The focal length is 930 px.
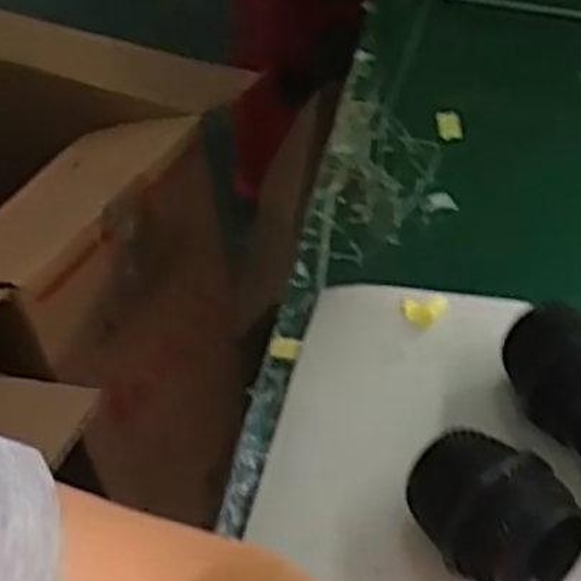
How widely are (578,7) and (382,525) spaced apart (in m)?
0.384

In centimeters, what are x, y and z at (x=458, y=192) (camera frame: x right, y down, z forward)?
(8.7, -5.0, 48.1)

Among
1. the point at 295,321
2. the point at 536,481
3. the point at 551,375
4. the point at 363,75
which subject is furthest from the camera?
the point at 363,75

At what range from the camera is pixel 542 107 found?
0.526 meters

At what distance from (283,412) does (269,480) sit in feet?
0.106

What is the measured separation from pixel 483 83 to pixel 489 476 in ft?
1.038

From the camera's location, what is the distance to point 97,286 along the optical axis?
2.732ft

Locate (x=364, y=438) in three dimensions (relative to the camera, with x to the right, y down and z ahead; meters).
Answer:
(0.031, 0.061, 0.379)

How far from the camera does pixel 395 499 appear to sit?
14.01 inches

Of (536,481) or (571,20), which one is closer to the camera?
(536,481)

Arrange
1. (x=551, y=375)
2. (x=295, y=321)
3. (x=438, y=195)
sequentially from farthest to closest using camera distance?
(x=438, y=195) → (x=295, y=321) → (x=551, y=375)

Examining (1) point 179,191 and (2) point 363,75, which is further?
(1) point 179,191

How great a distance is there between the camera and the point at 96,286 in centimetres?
83.3

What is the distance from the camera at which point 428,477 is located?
32.0 centimetres

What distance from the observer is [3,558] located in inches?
8.75

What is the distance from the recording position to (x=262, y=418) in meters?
0.392

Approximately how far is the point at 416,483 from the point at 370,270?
139 millimetres

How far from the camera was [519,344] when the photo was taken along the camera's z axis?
13.97 inches

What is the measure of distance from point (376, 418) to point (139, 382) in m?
0.550

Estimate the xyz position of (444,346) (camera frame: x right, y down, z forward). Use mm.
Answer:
(67, 24, 401)

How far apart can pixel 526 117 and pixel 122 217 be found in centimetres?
39.9

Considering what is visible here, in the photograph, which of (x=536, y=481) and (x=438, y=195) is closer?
(x=536, y=481)

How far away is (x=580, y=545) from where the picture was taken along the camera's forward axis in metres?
0.314
